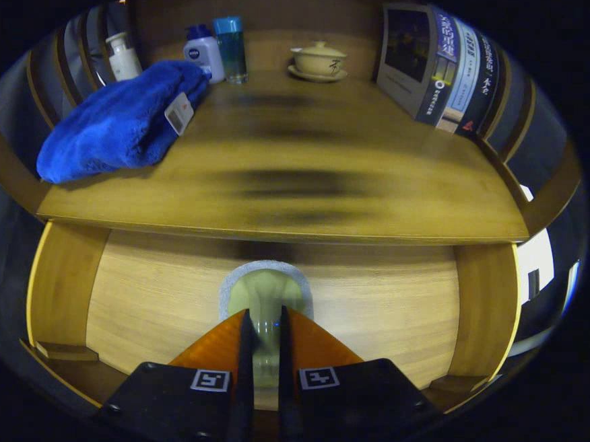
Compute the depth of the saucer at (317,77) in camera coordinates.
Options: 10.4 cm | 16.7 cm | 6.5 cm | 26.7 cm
26.7 cm
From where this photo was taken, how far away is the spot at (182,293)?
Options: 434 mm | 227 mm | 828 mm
227 mm
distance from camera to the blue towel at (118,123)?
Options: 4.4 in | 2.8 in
4.4 in
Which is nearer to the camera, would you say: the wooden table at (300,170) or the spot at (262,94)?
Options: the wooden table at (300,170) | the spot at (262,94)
the wooden table at (300,170)
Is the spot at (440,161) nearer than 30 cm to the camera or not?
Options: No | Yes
Yes
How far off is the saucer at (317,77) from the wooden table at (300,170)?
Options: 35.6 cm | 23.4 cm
23.4 cm
